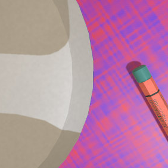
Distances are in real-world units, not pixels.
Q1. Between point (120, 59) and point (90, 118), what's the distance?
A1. roughly 0.051 m

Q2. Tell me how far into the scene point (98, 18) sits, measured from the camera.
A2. roughly 0.157 m

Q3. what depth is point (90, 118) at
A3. roughly 0.166 m

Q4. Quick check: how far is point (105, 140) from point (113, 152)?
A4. roughly 0.012 m

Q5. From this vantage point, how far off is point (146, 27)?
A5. roughly 0.157 m

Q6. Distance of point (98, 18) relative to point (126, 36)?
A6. roughly 0.025 m

